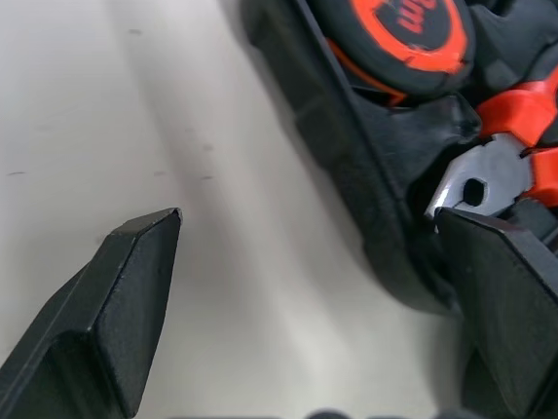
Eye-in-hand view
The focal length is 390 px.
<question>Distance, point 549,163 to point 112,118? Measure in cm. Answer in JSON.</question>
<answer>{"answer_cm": 13.6}</answer>
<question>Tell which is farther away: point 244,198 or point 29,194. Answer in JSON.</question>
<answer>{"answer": "point 244,198"}</answer>
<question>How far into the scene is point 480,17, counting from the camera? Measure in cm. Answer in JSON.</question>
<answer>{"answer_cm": 12.5}</answer>
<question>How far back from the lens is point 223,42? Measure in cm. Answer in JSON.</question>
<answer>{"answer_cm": 11.9}</answer>
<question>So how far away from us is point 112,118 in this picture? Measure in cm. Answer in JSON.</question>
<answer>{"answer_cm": 10.3}</answer>
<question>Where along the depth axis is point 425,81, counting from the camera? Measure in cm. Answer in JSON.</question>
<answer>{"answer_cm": 11.1}</answer>
